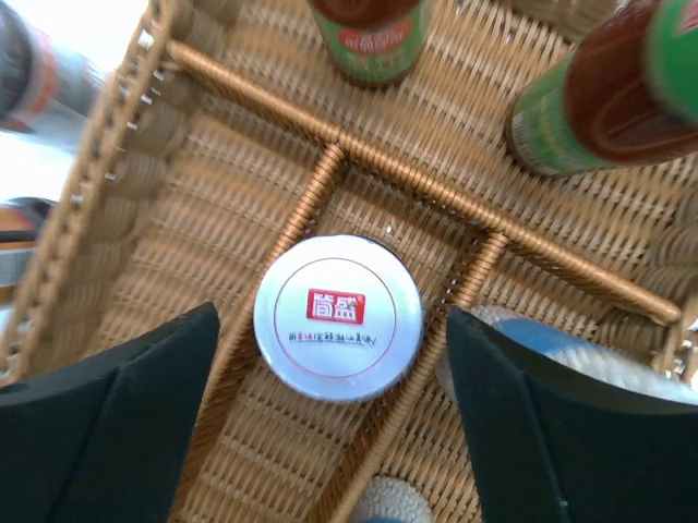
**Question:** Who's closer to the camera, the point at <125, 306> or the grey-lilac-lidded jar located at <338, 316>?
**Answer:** grey-lilac-lidded jar located at <338, 316>

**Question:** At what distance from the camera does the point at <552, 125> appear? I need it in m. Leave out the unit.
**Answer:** 0.166

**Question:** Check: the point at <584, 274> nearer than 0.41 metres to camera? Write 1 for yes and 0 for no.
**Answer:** 1

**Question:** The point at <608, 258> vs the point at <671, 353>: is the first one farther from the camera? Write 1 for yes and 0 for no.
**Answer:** 1

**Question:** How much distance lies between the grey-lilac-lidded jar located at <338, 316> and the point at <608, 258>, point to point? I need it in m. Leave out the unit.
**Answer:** 0.172

